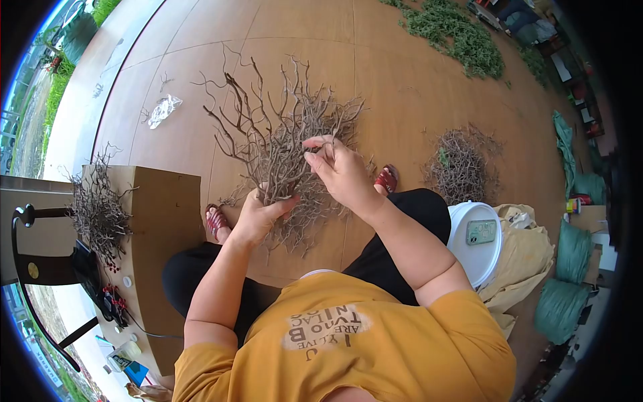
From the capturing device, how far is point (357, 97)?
82.0 centimetres

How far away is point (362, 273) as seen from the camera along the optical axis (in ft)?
1.397

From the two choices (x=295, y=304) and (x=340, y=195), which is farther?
(x=295, y=304)

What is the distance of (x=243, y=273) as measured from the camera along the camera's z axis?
0.352 meters

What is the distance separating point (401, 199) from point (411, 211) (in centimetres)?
3.9

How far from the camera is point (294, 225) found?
0.815m

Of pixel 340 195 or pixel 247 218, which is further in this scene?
pixel 247 218

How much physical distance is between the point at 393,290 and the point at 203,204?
30.92 inches

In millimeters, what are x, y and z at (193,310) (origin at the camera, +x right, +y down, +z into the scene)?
(-212, 206, 299)

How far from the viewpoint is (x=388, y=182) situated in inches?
30.50

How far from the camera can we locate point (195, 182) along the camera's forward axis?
1.860 feet

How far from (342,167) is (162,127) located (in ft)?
3.270

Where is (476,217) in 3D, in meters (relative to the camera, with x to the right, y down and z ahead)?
(0.548, 0.057, 0.500)

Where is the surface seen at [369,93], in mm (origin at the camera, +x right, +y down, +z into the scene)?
(283, -493, 831)

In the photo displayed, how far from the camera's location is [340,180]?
0.287 m

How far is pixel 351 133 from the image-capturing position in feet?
2.707

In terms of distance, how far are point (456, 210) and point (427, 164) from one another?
342 millimetres

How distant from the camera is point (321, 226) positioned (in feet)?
2.661

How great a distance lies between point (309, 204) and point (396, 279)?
1.578 feet

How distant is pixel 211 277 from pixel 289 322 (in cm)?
16.0
